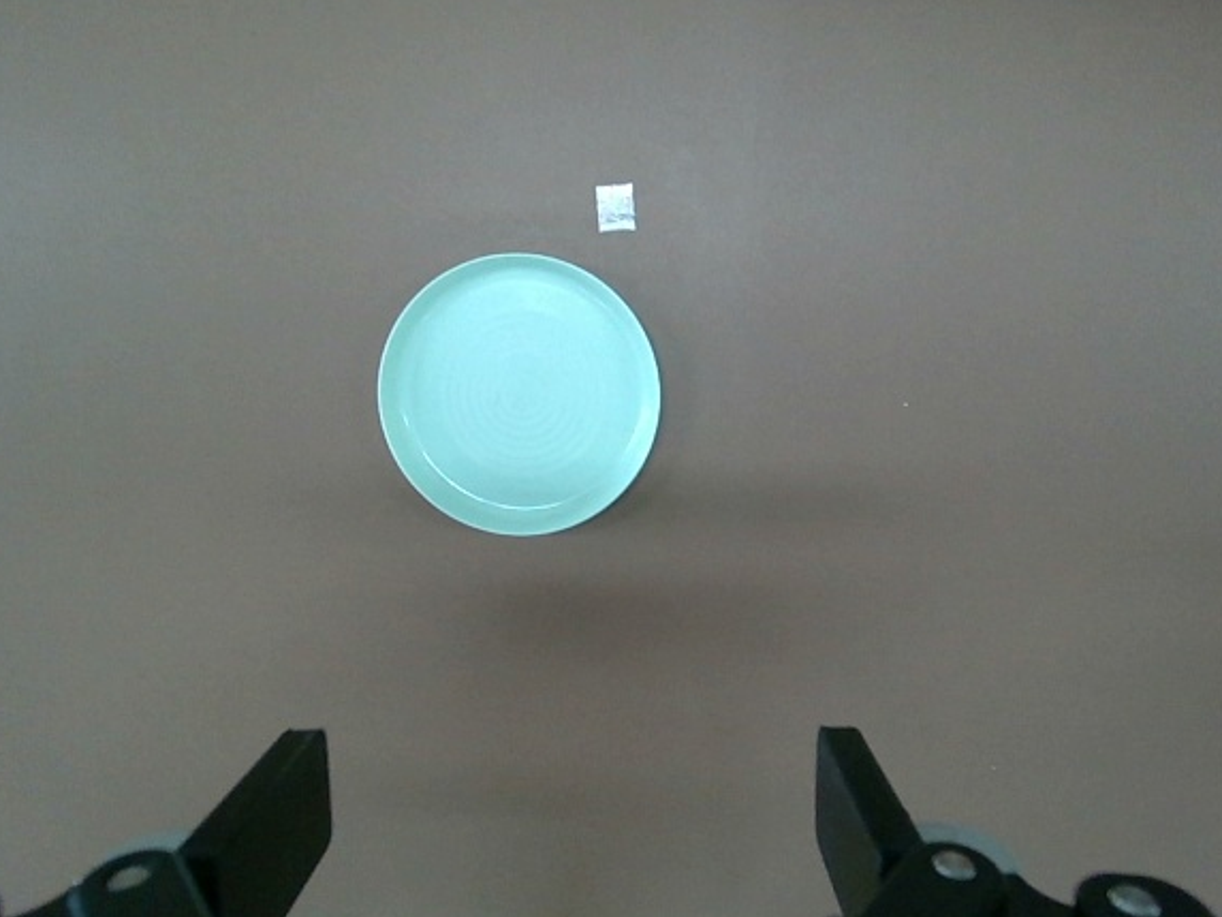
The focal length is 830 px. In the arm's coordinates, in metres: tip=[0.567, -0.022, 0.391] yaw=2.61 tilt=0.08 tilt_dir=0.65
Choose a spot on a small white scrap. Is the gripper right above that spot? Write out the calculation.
Small white scrap: at (616, 195)
Where the gripper would land: (628, 433)
Offset right in the image ≈ -0.006 m
Offset up in the image ≈ 0.153 m
Image right, in the arm's axes = (cos(yaw), sin(yaw)) = (cos(2.61), sin(2.61)) = (-0.862, 0.507)
Image up, in the arm's axes = (-sin(yaw), cos(yaw)) = (-0.507, -0.862)
Move = offset right × image right + offset up × image up = -0.006 × (-0.862, 0.507) + 0.153 × (-0.507, -0.862) = (-0.072, -0.135) m
New position = tip + move = (0.567, -0.022) + (-0.072, -0.135) = (0.495, -0.157) m
Distance to move = √((-0.072)² + (-0.135)²) = 0.153 m
Lined up (within 0.02 m)? 0.153 ≥ 0.02, so no
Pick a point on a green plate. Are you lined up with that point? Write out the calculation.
Green plate: at (518, 377)
Where the gripper would land: (628, 433)
Offset right in the image ≈ -0.073 m
Offset up in the image ≈ 0.037 m
Image right, in the arm's axes = (cos(yaw), sin(yaw)) = (cos(2.61), sin(2.61)) = (-0.862, 0.507)
Image up, in the arm's axes = (-sin(yaw), cos(yaw)) = (-0.507, -0.862)
Move = offset right × image right + offset up × image up = -0.073 × (-0.862, 0.507) + 0.037 × (-0.507, -0.862) = (0.044, -0.069) m
New position = tip + move = (0.567, -0.022) + (0.044, -0.069) = (0.611, -0.091) m
Distance to move = √(0.044² + (-0.069)²) = 0.082 m
Lined up (within 0.02 m)? 0.082 ≥ 0.02, so no
